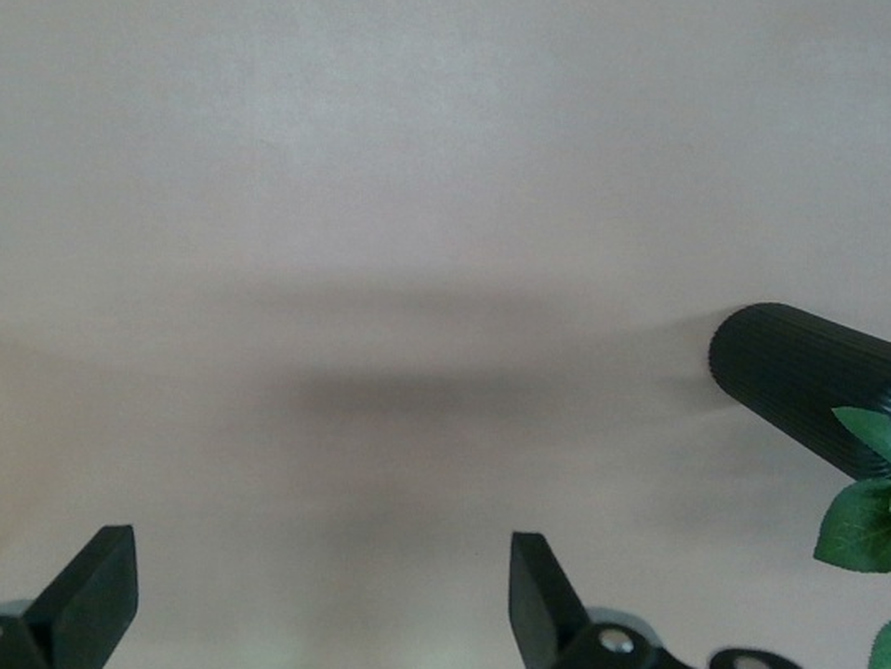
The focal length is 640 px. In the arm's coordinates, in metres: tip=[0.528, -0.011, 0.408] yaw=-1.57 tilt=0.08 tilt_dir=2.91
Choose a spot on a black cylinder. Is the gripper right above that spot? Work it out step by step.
Black cylinder: at (786, 362)
Going straight down, the gripper lands at: (362, 288)
Offset right in the image ≈ 0.320 m
Offset up in the image ≈ -0.042 m
Image right, in the arm's axes = (cos(yaw), sin(yaw)) = (cos(-1.57), sin(-1.57)) = (0.001, -1.000)
Image up, in the arm's axes = (-sin(yaw), cos(yaw)) = (1.000, 0.001)
Move = offset right · image right + offset up · image up = 0.320 · (0.001, -1.000) + (-0.042) · (1.000, 0.001) = (-0.042, -0.320) m
Target = tip + move = (0.528, -0.011) + (-0.042, -0.320) = (0.486, -0.331) m
Length of the move = √((-0.042)² + (-0.320)²) = 0.323 m
Lined up (within 0.02 m)? 0.323 ≥ 0.02, so no
